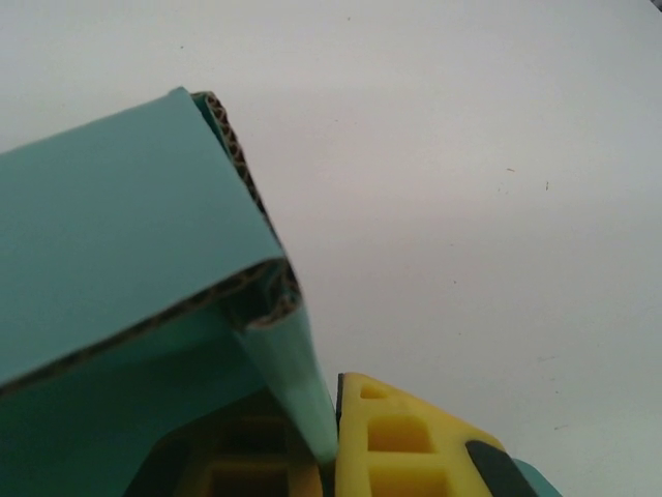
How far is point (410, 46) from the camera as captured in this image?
0.325 meters

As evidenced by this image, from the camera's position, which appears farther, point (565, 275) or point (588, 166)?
point (588, 166)

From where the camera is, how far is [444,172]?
0.864 ft

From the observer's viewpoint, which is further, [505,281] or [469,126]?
[469,126]

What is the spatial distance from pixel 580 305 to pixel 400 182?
0.128m

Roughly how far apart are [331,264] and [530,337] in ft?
0.375

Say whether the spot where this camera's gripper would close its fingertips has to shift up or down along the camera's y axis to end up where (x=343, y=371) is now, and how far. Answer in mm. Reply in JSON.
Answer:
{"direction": "down", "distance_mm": 22}

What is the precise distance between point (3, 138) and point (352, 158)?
18.9 centimetres

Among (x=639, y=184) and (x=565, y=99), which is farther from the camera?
(x=565, y=99)

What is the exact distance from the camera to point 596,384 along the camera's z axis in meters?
0.211

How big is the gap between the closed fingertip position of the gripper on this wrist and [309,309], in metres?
0.106

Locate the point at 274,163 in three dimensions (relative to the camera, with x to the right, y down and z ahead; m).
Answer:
(-0.035, -0.050, 0.238)

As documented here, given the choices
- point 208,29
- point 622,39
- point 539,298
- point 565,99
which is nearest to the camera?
point 539,298

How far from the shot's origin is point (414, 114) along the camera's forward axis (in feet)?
0.936

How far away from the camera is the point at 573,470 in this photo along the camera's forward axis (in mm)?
187

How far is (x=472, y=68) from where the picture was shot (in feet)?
1.074

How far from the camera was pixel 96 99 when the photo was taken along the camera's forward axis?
0.234m

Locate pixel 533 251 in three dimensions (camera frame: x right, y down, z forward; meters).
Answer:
(0.123, 0.002, 0.247)

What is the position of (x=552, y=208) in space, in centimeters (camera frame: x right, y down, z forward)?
(14.7, -2.6, 26.8)

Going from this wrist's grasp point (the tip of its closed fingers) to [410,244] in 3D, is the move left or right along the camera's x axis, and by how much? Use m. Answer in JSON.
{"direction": "right", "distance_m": 0.043}

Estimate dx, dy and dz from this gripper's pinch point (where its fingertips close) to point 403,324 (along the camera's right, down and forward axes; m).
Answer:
(0.035, 0.003, 0.112)

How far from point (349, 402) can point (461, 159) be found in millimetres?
231

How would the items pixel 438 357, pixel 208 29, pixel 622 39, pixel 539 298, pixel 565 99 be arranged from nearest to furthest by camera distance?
pixel 438 357, pixel 539 298, pixel 208 29, pixel 565 99, pixel 622 39

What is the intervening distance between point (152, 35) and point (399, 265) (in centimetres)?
22.5

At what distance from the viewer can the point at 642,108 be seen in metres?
0.353

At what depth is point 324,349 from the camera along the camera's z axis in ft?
0.625

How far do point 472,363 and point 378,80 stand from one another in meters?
0.207
